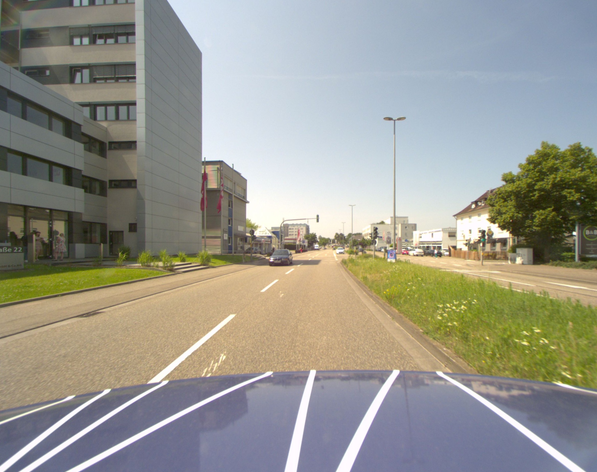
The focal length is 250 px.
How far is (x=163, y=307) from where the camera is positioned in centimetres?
728

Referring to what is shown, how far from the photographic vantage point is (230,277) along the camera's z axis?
13823mm

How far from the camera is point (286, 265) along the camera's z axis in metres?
20.7

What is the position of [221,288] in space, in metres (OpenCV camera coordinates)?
(-3.19, 2.20, 10.37)

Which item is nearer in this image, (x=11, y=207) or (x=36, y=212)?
(x=11, y=207)

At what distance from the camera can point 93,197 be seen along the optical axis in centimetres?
2108

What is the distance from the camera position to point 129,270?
13.5 m

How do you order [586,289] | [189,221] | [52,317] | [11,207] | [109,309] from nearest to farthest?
[52,317] → [109,309] → [586,289] → [11,207] → [189,221]

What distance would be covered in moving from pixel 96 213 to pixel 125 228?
7.31 feet

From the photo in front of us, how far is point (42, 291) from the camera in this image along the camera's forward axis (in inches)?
337

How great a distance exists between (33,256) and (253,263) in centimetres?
1407

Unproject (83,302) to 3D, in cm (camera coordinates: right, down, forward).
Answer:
(-638, 200, 768)

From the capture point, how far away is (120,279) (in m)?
11.2

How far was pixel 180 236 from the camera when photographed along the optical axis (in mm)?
25937

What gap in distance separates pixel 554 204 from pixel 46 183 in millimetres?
36318

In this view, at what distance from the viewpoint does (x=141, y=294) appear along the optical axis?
8966 millimetres

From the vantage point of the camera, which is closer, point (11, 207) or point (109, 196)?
point (11, 207)

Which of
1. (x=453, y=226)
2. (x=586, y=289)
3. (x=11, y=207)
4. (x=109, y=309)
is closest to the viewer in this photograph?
(x=109, y=309)

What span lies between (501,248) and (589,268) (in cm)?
2855

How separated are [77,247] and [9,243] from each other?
3599mm

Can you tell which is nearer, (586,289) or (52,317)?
(52,317)

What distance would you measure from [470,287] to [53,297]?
1285 cm

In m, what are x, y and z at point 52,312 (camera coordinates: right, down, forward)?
(-6.33, 1.98, 6.70)
